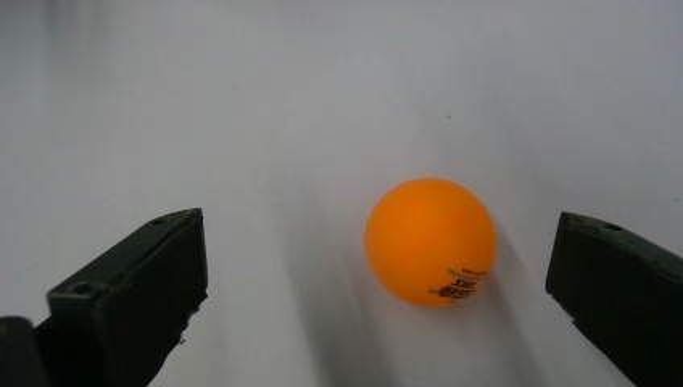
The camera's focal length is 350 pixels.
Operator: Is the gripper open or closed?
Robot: The gripper is open.
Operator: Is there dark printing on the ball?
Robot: Yes, there is dark printing on the ball.
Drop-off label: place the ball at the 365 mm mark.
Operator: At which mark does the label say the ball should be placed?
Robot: 365 mm
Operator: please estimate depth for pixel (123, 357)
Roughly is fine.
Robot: Roughly 6 centimetres.
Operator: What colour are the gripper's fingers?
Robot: The gripper's fingers are black.
